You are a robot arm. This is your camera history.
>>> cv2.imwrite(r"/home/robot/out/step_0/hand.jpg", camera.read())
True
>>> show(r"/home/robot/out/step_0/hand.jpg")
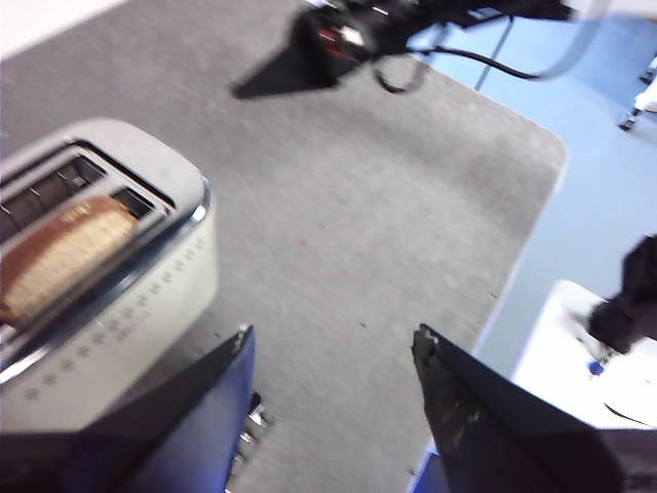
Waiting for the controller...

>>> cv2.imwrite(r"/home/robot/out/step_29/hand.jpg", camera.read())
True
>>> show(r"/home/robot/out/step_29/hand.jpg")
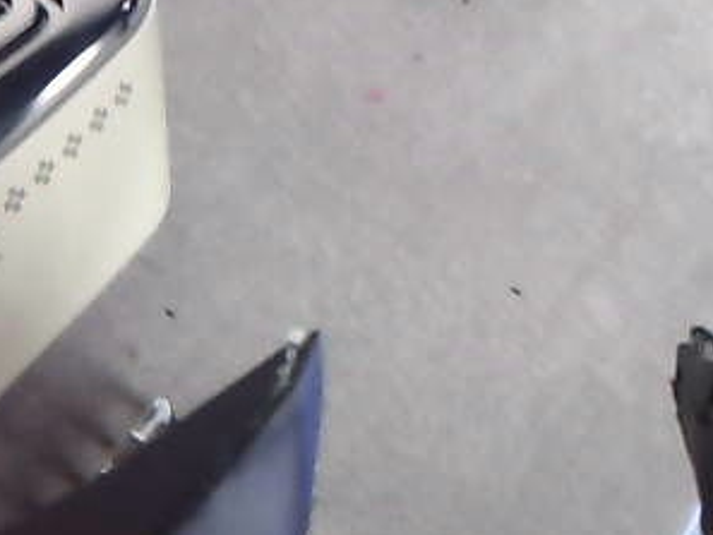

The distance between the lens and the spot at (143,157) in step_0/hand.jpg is 0.409 m.
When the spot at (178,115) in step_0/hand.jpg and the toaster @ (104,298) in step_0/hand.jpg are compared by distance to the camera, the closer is the toaster @ (104,298) in step_0/hand.jpg.
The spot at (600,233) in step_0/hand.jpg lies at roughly 1.667 m from the camera.
